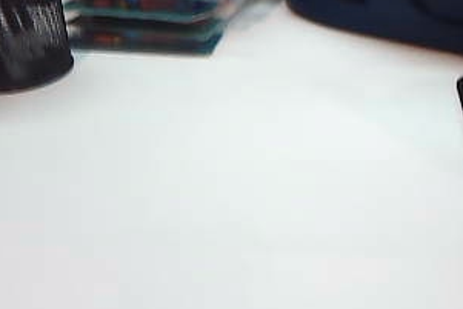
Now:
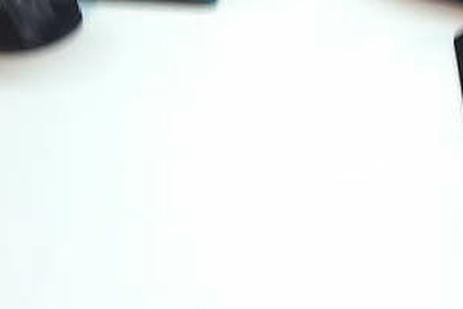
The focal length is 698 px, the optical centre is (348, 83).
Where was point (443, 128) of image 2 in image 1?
[449, 157]
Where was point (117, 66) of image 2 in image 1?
[105, 102]
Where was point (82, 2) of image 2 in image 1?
[75, 49]
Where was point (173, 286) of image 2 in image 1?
[147, 304]
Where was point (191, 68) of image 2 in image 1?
[182, 104]
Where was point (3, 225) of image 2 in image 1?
out of view
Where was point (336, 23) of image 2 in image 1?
[335, 68]
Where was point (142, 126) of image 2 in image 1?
[126, 154]
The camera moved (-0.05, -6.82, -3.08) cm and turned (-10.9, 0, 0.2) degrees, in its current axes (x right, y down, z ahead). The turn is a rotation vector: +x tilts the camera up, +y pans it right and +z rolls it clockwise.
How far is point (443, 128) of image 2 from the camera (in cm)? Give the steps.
Match in image 1: (449, 157)
Lens distortion: small
Without the rotation = (449, 157) rotated by (10.9, 0, -0.2) degrees = (449, 23)
Shift in y = 23 - 128 = -105 px
Pixels from centre = 23 - 83 = -60 px
Depth = (focal length * move down - pixels from centre * move ahead) / shift = (698 * (-6.82) - (-60) * (-3.08)) / (-105) = (-4760.36 - 184.8) / (-105) = -4945.16 / (-105) = 47.1 cm
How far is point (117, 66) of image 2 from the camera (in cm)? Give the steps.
Match in image 1: (105, 102)
Lens distortion: small
Without the rotation = (105, 102) rotated by (10.9, 0, -0.2) degrees = (102, -31)
Shift in y = -31 - 66 = -97 px
Pixels from centre = -31 - 83 = -114 px
Depth = (focal length * move down - pixels from centre * move ahead) / shift = (698 * (-6.82) - (-114) * (-3.08)) / (-97) = (-4760.36 - 351.12) / (-97) = -5111.48 / (-97) = 52.7 cm
